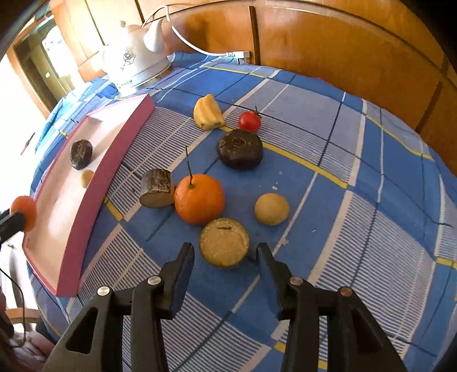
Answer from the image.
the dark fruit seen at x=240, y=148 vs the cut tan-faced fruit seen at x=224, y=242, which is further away The dark fruit is deeper.
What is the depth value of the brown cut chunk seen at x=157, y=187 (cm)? Close to 14 cm.
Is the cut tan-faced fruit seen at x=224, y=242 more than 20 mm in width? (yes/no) yes
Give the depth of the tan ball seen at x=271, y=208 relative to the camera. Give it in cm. The tan ball seen at x=271, y=208 sits about 13 cm away.
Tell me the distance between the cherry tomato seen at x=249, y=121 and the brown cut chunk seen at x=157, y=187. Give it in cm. The distance is about 12 cm.
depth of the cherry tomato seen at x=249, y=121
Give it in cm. I'd estimate 18 cm.
